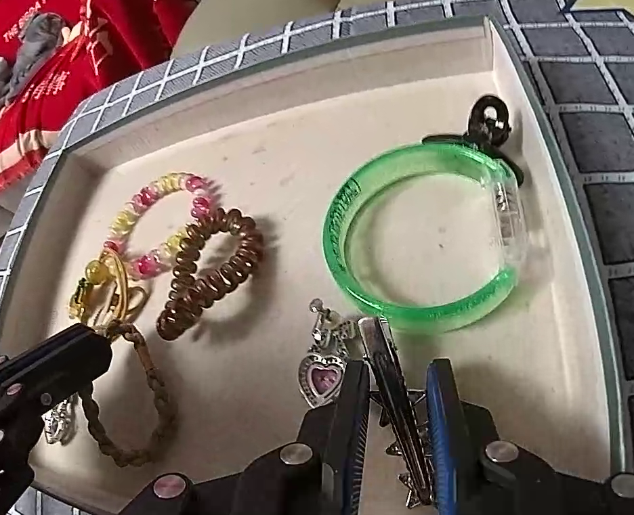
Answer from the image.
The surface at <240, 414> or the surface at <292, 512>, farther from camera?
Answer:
The surface at <240, 414>.
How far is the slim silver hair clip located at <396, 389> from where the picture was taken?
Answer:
12.1 cm.
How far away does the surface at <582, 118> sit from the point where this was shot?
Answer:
15.6 cm.
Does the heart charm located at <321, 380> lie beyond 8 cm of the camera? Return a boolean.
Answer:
True
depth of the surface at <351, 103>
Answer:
20.6 cm.
